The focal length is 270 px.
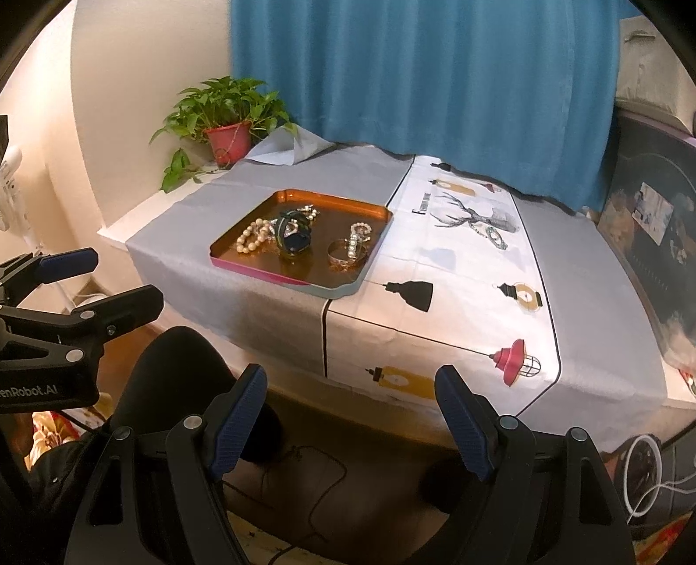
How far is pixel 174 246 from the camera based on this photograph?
42.9 cm

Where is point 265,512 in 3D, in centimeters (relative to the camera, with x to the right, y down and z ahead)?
(-21.7, 59.4, 48.7)

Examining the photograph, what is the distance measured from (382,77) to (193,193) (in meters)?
0.651

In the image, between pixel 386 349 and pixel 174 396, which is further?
pixel 386 349

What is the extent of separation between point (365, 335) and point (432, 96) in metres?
0.738

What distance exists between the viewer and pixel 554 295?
359mm

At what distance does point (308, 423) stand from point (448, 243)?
60.5cm

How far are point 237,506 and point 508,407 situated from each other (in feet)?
2.282

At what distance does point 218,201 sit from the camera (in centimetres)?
55.9

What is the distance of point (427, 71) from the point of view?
58.3cm

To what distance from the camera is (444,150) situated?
74.1 cm

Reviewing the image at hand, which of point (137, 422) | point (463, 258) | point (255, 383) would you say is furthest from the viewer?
point (463, 258)

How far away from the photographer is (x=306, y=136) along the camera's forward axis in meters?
0.726

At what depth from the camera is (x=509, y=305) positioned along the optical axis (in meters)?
0.342

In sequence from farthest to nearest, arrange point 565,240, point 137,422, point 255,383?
point 565,240 > point 137,422 > point 255,383

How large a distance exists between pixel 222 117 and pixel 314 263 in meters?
0.614

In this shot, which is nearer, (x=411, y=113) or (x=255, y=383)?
(x=255, y=383)

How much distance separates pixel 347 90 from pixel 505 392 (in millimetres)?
866

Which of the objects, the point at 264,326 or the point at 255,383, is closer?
the point at 255,383

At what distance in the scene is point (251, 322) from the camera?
0.402 meters

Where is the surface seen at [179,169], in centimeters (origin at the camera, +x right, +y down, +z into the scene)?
(-51.0, -34.7, 65.0)

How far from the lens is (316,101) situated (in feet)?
2.434

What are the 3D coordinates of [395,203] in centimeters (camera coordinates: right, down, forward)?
(10.1, -16.7, 54.9)
